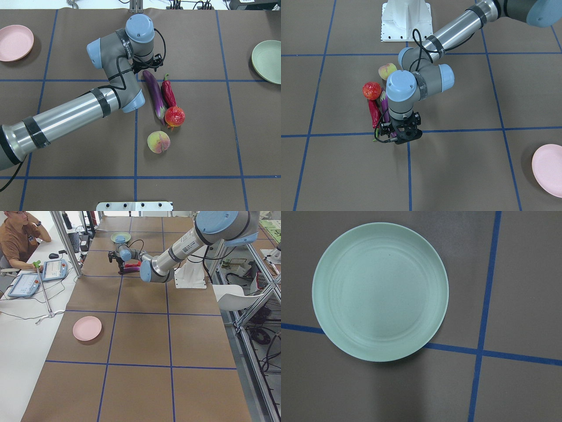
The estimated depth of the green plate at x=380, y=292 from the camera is 36.0 centimetres.
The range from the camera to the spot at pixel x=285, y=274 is 37.7 centimetres.
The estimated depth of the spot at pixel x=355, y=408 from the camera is 37.1 centimetres.
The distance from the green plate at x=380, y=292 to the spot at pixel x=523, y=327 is 25.8 centimetres.
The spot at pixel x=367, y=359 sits 33.7 centimetres from the camera.
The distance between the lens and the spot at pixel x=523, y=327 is 35.0 centimetres.
